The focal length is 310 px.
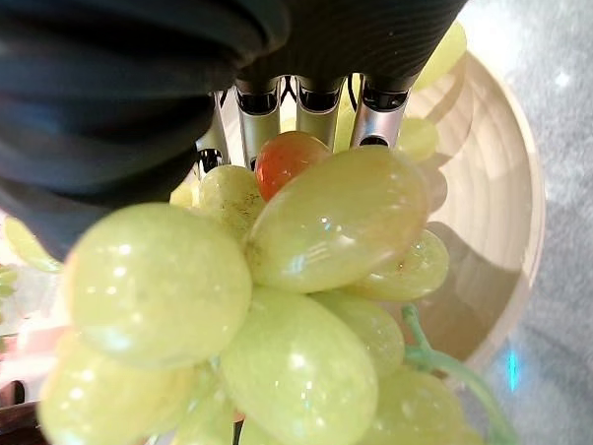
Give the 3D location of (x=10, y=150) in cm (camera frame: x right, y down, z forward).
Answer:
(-3.9, -1.0, 4.1)

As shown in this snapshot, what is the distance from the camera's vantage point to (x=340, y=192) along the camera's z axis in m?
0.06

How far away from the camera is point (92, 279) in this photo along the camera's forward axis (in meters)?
0.05

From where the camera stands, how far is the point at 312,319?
0.06m

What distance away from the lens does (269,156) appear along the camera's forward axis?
0.10m

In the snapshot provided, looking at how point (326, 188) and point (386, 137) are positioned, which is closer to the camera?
point (326, 188)

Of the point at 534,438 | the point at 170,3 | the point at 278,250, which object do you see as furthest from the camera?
the point at 534,438

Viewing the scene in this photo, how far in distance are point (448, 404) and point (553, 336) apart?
1.709 feet

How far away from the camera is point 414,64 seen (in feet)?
0.29

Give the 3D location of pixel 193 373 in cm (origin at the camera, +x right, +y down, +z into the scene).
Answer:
(-2.1, 3.1, 6.1)

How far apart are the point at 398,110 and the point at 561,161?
52.4cm

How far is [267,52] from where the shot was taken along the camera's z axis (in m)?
0.07

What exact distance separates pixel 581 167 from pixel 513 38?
24.6 cm

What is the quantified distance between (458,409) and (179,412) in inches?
2.48

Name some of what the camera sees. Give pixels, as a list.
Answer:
- grapes (281, 313)

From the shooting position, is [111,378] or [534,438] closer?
[111,378]

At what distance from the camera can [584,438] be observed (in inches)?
16.21

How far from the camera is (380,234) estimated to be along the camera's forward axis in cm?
6.3
